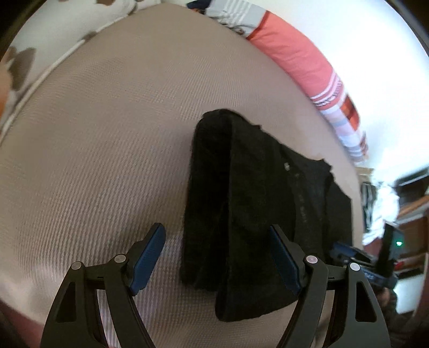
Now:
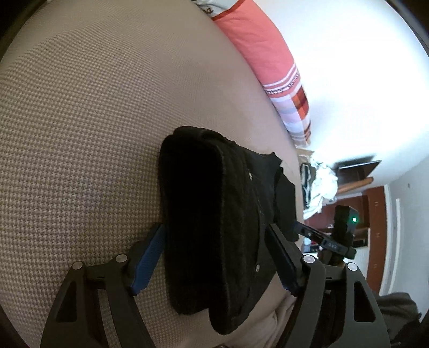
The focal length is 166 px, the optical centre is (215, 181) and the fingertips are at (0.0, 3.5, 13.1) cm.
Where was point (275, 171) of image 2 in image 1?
[325, 177]
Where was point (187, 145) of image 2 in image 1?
[213, 127]
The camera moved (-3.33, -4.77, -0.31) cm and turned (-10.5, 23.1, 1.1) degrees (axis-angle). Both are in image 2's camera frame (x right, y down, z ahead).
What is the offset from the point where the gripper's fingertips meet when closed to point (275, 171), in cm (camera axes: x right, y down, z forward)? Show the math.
Match in image 1: (325, 177)
Lens distortion: too large to triangulate
Depth ≈ 34.3 cm
Right of the camera ≈ 13.1 cm
Down from the camera ≈ -2.1 cm
From the fingertips = (right, down, depth) - fingertips = (13.1, -2.1, 34.3) - (0.0, 3.5, 13.1) = (13.1, -5.6, 21.2) cm
Between the fingers? no
